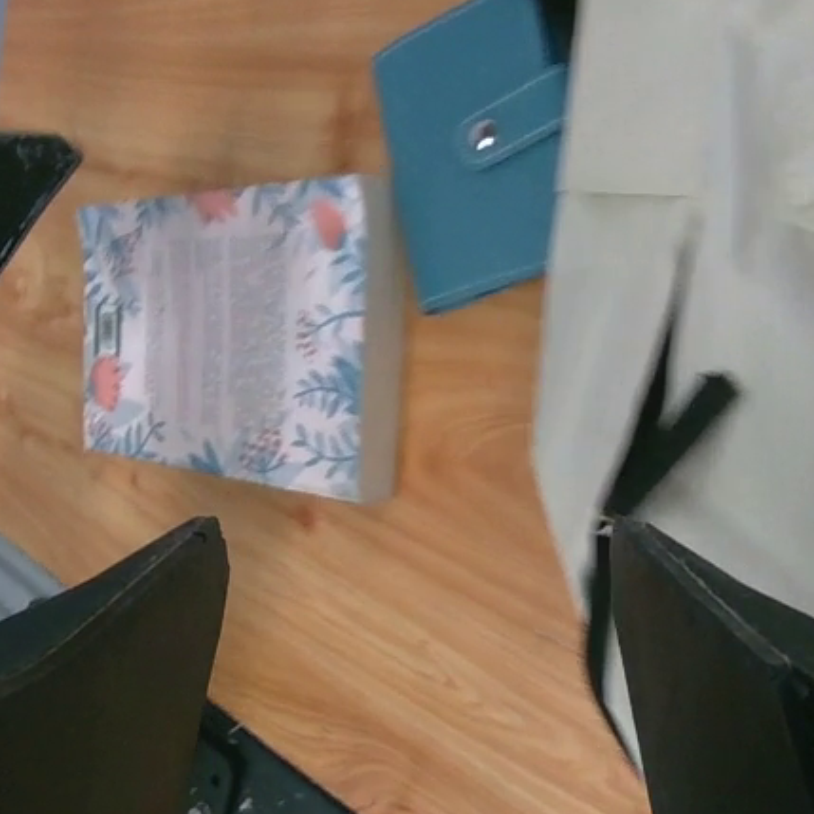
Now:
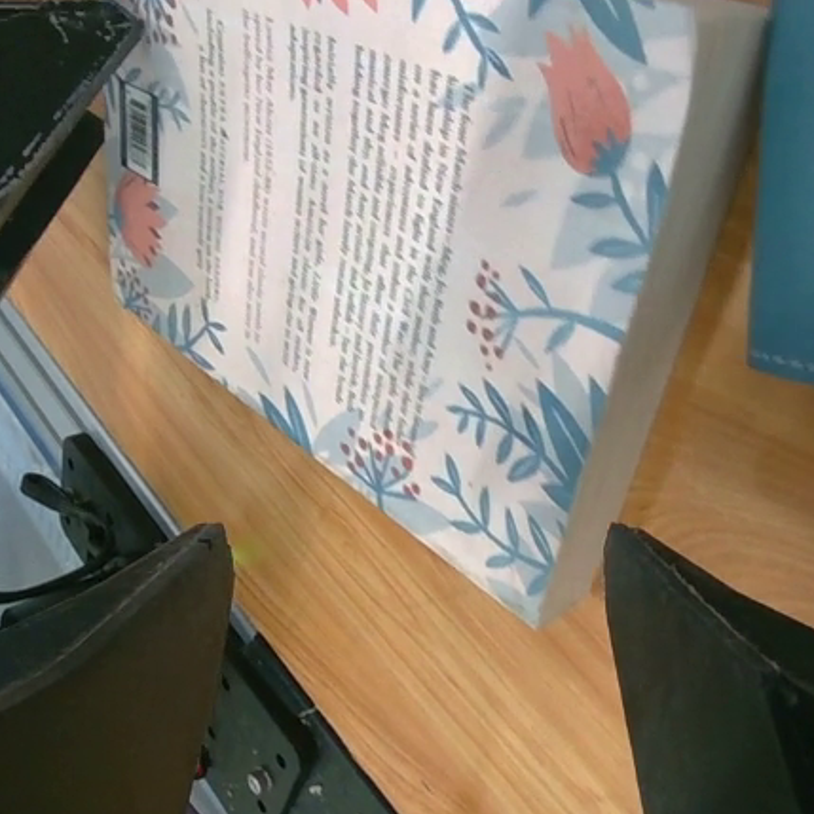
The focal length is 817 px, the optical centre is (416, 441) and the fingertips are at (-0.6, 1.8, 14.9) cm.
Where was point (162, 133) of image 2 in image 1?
[123, 323]
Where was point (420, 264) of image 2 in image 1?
[271, 327]
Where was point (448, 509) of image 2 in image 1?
[302, 457]
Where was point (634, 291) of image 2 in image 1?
[363, 290]
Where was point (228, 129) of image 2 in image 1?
[164, 305]
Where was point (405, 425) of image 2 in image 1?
[274, 420]
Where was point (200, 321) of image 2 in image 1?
[147, 428]
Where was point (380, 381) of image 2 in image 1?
[259, 402]
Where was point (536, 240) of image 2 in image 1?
[320, 289]
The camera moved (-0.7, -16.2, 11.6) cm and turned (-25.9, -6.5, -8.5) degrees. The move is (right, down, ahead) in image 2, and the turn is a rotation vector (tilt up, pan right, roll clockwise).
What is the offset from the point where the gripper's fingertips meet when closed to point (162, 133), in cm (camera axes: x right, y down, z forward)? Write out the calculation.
Match in image 1: (123, 323)
Lens distortion: small
With the camera's turn undone = (123, 323) rotated by (25.9, 6.5, 8.5) degrees = (231, -145)
Parallax in y = -145 - 133 = -278 px
Pixels from centre = -145 - 441 = -586 px
Depth = (focal length · move down - pixels from centre · move ahead) / parallax = (817 · (-16.2) - (-586) · 11.6) / (-278) = (-13235.4 - (-6797.6)) / (-278) = -6437.8 / (-278) = 23.2 cm
Right of the camera = (x - centre x) · depth / focal length = (162 - 416) · 23.2 / 817 = -7.2 cm
Down from the camera = (y - centre y) · depth / focal length = (133 - 441) · 23.2 / 817 = -8.7 cm
Offset = (right, down, depth) - fingertips = (-7.2, -8.7, 23.2) - (-0.6, 1.8, 14.9) = (-6.6, -10.5, 8.3) cm
Between the fingers? no
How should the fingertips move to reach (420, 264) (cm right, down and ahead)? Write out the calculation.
Match in image 1: (271, 327)
Lens distortion: small
With the camera's turn undone = (271, 327) rotated by (25.9, 6.5, 8.5) degrees = (400, -119)
Parallax in y = -119 - 264 = -383 px
Pixels from centre = -119 - 441 = -560 px
Depth = (focal length · move down - pixels from centre · move ahead) / parallax = (817 · (-16.2) - (-560) · 11.6) / (-383) = (-13235.4 - (-6496)) / (-383) = -6739.4 / (-383) = 17.6 cm
Right of the camera = (x - centre x) · depth / focal length = (420 - 416) · 17.6 / 817 = 0.1 cm
Down from the camera = (y - centre y) · depth / focal length = (264 - 441) · 17.6 / 817 = -3.8 cm
Offset = (right, down, depth) - fingertips = (0.1, -3.8, 17.6) - (-0.6, 1.8, 14.9) = (0.7, -5.6, 2.7) cm
Between the fingers? no
